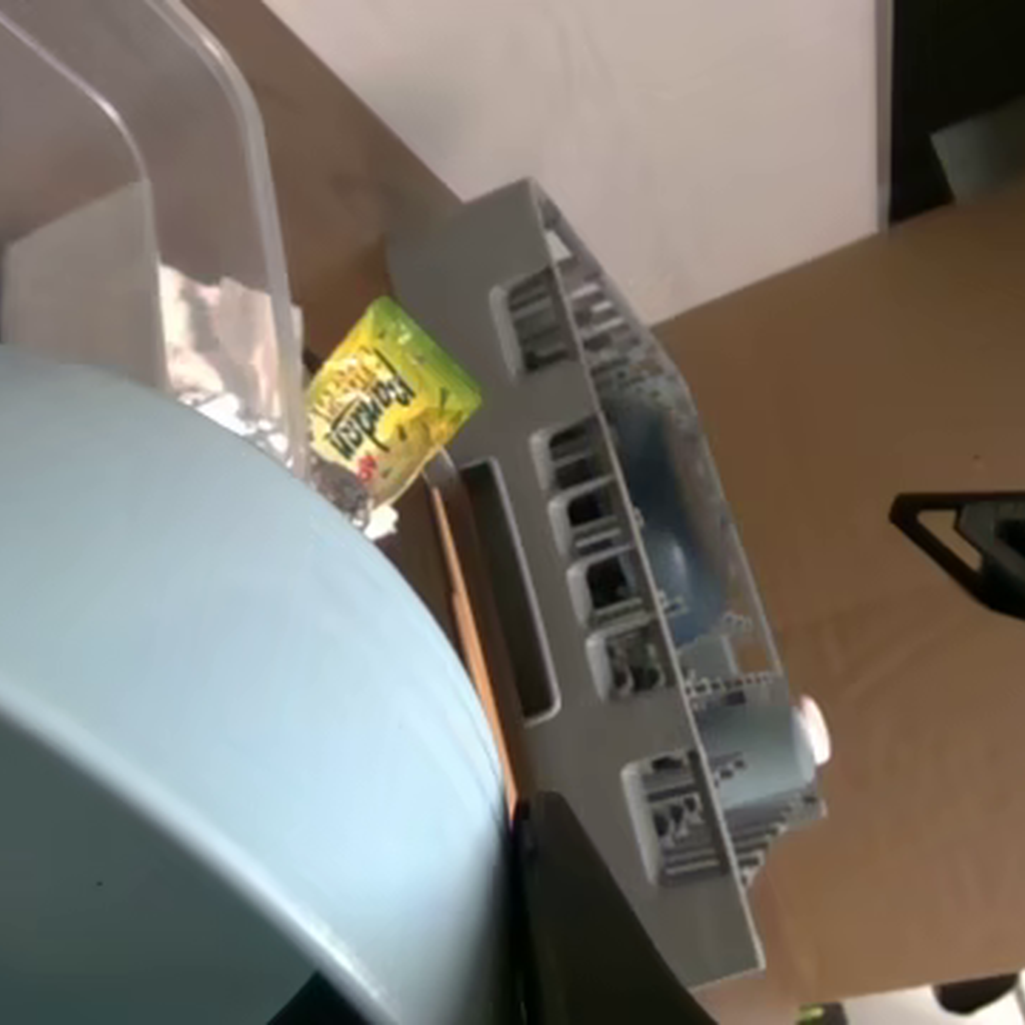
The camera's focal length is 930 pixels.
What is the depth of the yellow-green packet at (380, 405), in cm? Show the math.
Real span ≈ 6.2 cm
Edge pixels: (332, 460), (435, 345)
Apparent span = √((435 − 332)² + (460 − 345)²) = 154 px
Depth = focal length × real span ÷ apparent span = 930 × 6.2 ÷ 154 = 37.4 cm
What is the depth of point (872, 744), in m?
1.03
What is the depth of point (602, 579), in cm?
50.9
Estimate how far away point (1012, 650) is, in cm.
99.2
